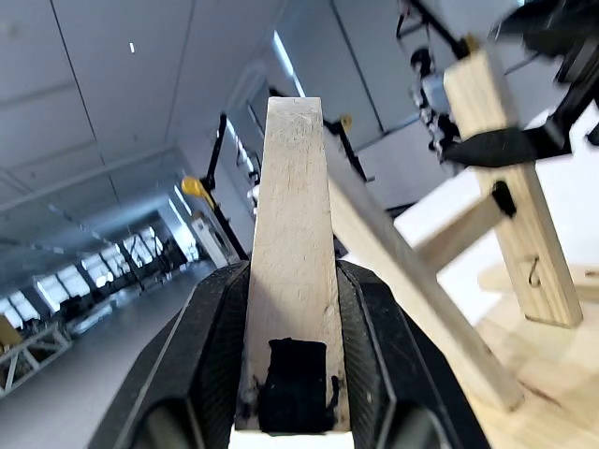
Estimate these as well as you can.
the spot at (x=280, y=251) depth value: 4 in.
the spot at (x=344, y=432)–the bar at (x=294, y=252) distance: 2 in.
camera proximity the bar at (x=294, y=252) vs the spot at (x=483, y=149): The bar at (x=294, y=252).
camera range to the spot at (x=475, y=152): 7 in.
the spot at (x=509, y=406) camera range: 7 in.
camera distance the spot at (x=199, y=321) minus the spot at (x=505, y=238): -7 in.
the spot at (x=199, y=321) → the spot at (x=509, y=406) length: 9 in.
